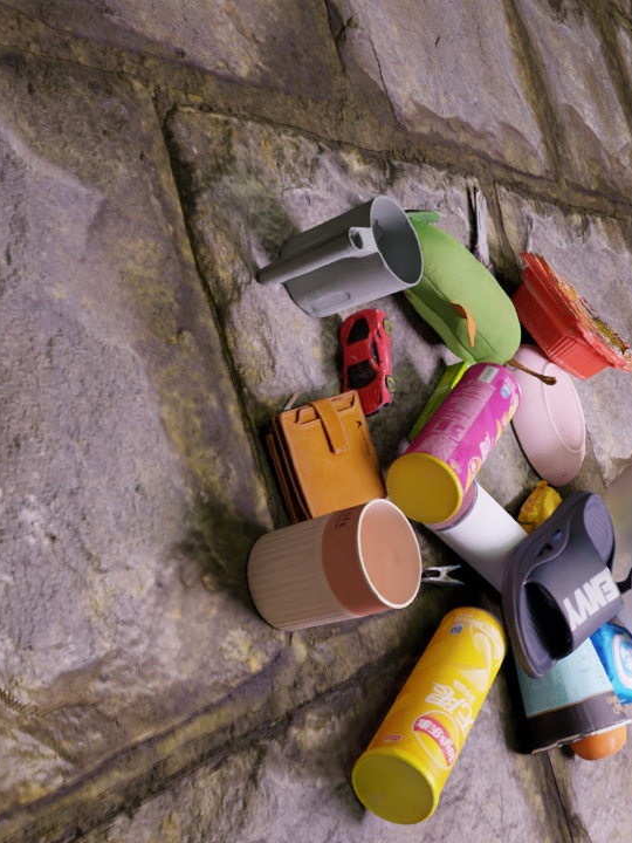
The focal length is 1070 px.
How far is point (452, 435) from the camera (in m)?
1.002
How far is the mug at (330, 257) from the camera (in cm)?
95.0
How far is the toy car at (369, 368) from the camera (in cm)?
99.4
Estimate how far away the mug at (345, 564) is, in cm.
82.5
